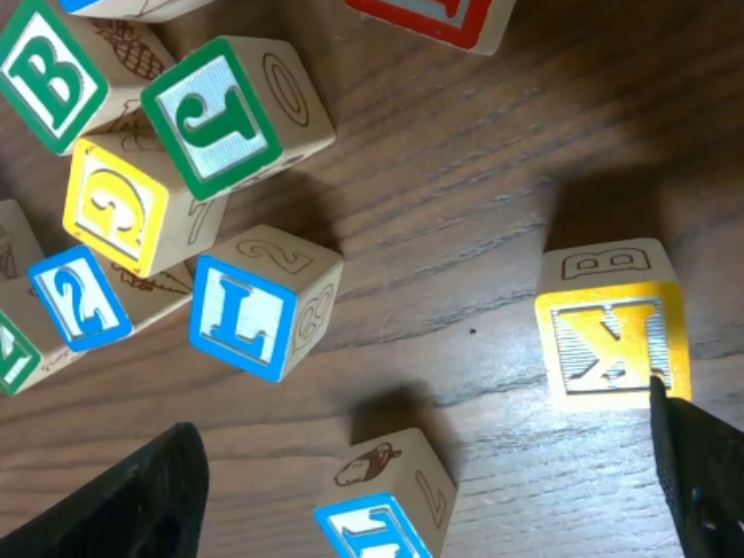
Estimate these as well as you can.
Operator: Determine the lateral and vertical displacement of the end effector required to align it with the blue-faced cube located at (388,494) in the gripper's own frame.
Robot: 0.8cm left, 4.8cm down
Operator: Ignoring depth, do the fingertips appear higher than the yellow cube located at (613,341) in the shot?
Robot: no
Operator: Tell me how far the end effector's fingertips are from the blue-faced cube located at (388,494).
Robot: 6.0cm
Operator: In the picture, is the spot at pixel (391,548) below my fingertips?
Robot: yes
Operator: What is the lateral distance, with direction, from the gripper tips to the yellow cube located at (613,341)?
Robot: 4.3cm right
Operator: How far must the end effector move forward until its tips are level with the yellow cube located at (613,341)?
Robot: 2.4cm
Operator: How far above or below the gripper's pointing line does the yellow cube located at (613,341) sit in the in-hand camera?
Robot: 0.9cm up
